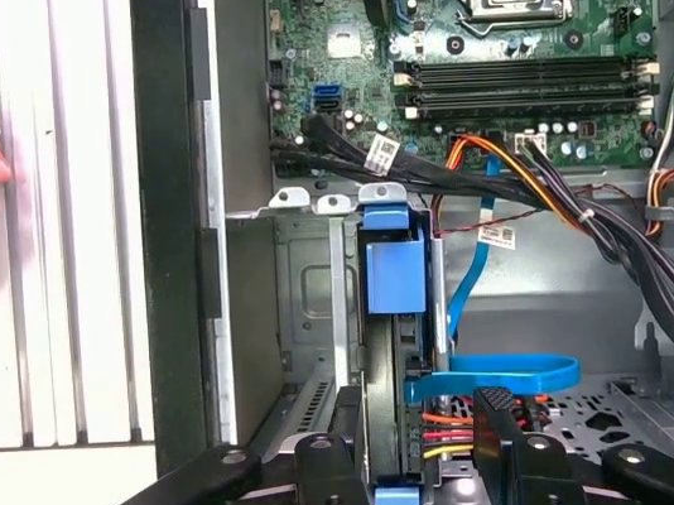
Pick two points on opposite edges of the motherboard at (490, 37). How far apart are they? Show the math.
Physical span ~ 24.4 cm
Edge pixels: (269, 37), (653, 37)
Span in the image = 653 - 269 = 384 px
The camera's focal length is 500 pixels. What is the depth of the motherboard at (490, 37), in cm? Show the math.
Depth = focal length * physical span / span in the image = 500 * 24.4 / 384 = 31.8 cm
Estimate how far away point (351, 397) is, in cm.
14.6
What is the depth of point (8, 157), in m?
0.352
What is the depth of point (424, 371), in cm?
19.0
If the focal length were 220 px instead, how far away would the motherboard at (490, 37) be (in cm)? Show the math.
Depth = focal length * physical span / span in the image = 220 * 24.4 / 384 = 14.0 cm
